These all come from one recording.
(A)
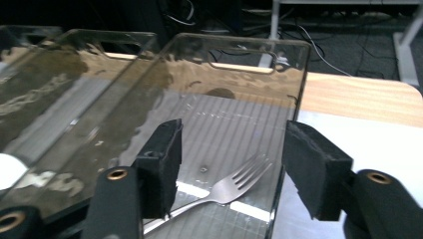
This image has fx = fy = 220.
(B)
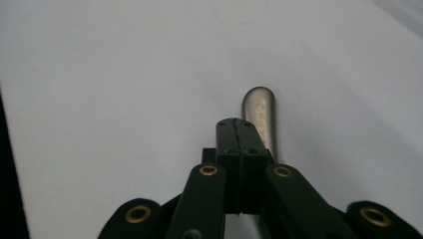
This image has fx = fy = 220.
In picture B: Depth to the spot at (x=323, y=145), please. Looks like 0.108 m.
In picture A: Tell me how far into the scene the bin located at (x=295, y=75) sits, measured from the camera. The bin located at (x=295, y=75) sits about 0.242 m away.
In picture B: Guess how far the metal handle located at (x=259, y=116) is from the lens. About 0.093 m.
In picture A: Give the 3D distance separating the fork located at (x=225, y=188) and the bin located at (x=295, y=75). My estimate is 0.145 m.
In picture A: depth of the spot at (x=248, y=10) 1.708 m, roughly.
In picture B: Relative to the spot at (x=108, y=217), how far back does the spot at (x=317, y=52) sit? The gap is 0.025 m.
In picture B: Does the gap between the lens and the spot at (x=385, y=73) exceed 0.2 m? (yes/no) no
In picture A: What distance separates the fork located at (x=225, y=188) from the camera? About 0.209 m from the camera.
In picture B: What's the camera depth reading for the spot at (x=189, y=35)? Maybe 0.145 m.
